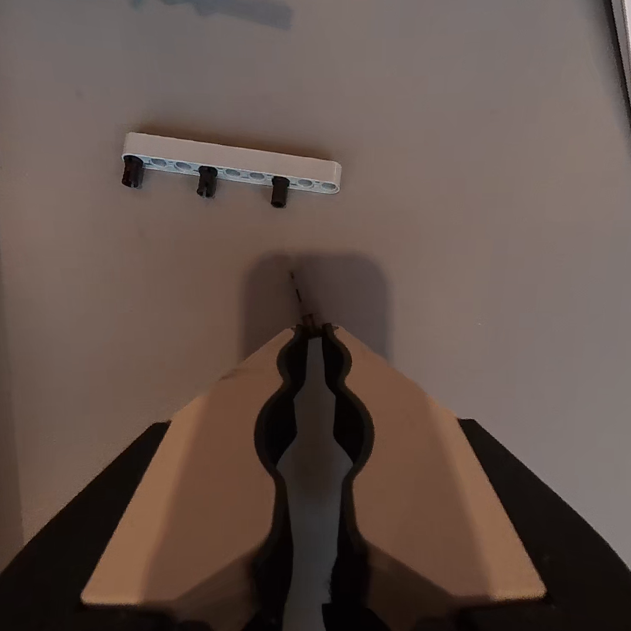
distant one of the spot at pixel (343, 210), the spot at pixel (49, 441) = spot at pixel (343, 210)
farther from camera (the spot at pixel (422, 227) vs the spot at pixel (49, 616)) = spot at pixel (422, 227)
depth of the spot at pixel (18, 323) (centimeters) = 15.0
